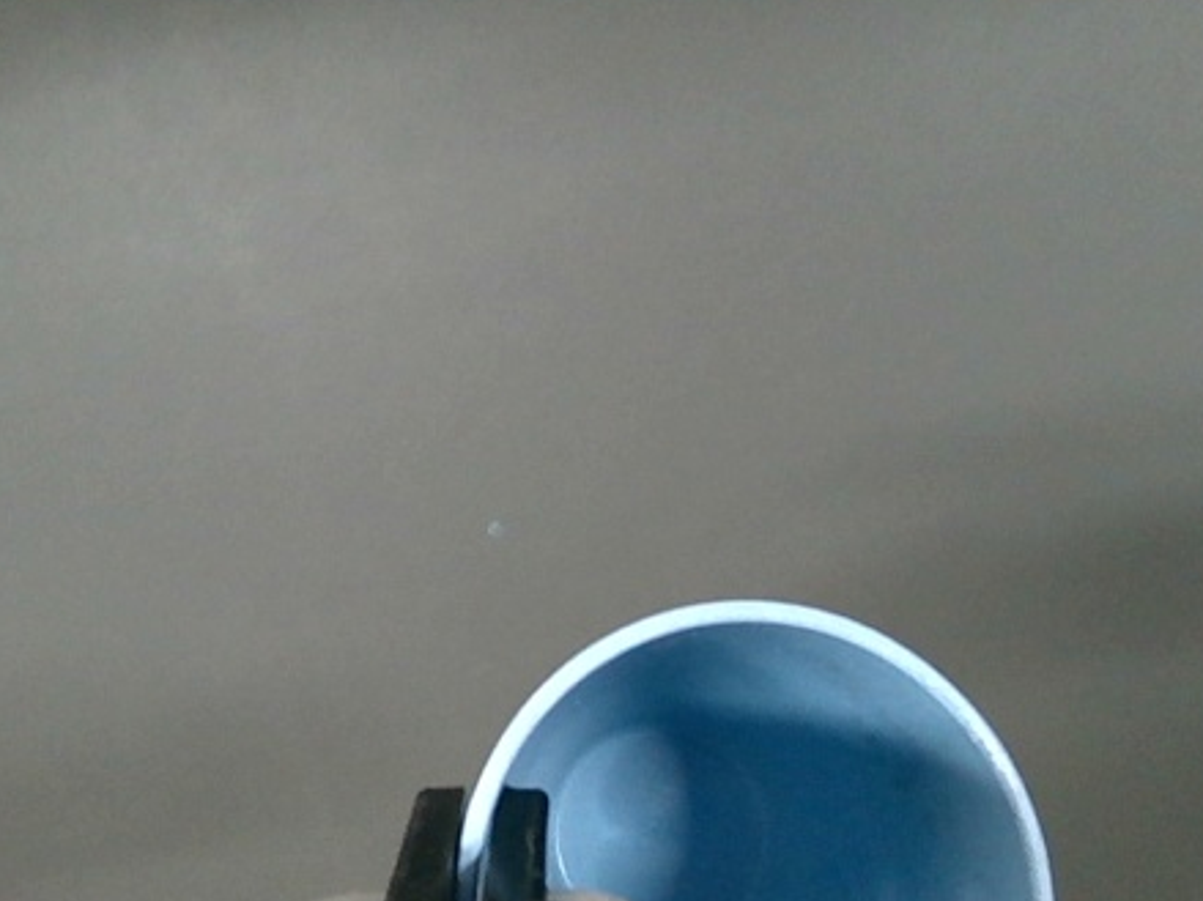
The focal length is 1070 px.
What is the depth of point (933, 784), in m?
0.166
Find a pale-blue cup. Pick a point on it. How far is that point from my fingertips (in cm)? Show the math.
Where the fingertips would meet: at (484, 897), depth ≈ 16.4 cm
Pale-blue cup: at (763, 844), depth ≈ 20.8 cm
Forward = object depth − fingertip depth = 20.8 − 16.4 = 4.4 cm
Right of the fingertips ≈ 5.2 cm
Down from the fingertips ≈ 0.6 cm
Distance = √(forward² + right² + down²) = √(4.4² + 5.2² + 0.6²) = 6.8 cm
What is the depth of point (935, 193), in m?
0.508
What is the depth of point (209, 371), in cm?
55.0
